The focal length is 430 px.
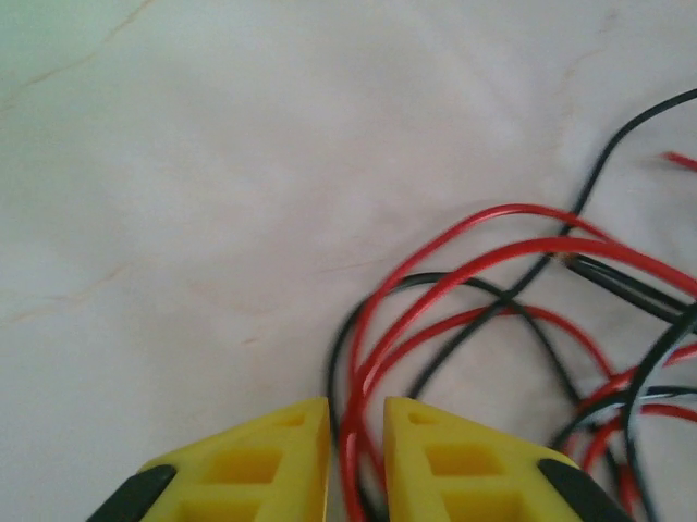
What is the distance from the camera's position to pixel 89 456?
0.335 feet

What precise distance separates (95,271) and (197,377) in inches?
1.63

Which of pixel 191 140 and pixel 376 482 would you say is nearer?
pixel 376 482

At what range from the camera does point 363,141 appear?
145 millimetres

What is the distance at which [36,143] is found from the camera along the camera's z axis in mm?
127

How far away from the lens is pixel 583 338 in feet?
0.426

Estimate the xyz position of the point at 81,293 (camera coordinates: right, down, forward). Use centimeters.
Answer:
(-7.2, 0.9, 11.4)

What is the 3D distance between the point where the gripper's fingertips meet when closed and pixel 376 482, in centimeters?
2.8

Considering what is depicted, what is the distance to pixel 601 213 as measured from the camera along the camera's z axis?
149 millimetres

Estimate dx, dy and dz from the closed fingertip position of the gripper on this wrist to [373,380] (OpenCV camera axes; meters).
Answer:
(0.005, -0.002, 0.022)

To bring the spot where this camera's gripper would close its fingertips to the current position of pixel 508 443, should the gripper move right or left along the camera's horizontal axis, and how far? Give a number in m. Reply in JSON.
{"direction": "right", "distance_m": 0.024}

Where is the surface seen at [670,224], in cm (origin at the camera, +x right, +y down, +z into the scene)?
(11.5, -1.3, 15.2)

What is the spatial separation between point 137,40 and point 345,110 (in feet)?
0.245

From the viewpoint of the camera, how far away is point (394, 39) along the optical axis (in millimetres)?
162

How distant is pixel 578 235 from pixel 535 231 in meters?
0.016

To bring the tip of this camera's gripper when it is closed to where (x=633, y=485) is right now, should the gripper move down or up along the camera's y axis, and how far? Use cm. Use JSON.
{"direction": "down", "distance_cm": 2.7}

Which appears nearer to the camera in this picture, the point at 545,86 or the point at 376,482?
the point at 376,482

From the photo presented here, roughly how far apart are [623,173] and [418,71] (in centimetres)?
8.5

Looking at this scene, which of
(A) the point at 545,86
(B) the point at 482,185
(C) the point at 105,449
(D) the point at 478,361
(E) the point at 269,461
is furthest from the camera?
(A) the point at 545,86

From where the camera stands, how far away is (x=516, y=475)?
60mm

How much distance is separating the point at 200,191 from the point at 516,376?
0.109 meters

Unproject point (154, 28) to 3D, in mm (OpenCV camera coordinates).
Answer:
(-68, -81, 147)

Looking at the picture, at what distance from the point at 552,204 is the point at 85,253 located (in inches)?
5.82

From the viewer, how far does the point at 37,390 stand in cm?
10.5

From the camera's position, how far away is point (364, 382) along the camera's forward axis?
115mm

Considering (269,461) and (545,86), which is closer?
(269,461)

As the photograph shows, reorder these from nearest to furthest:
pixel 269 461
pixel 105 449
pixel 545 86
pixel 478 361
pixel 269 461
pixel 105 449
pixel 478 361
pixel 545 86
